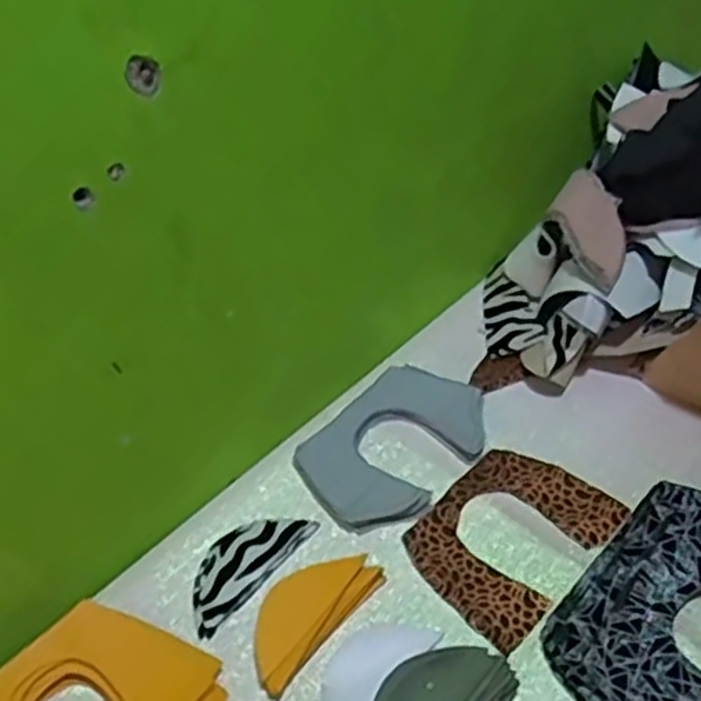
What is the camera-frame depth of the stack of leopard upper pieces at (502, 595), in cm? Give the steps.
Edge pixels: (585, 481), (465, 621)
Actual span across the line of sight ≈ 14.1 cm
Apparent span = √((585 − 465)² + (621 − 481)²) = 184 px
Focal length ≈ 870 px
Depth = focal length × actual span / apparent span = 870 × 14.1 / 184 = 66.7 cm
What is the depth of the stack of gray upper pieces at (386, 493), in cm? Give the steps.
Edge pixels: (328, 514), (475, 387)
Actual span across the line of sight ≈ 16.0 cm
Apparent span = √((475 − 328)² + (514 − 387)²) = 194 px
Depth = focal length × actual span / apparent span = 870 × 16.0 / 194 = 71.8 cm
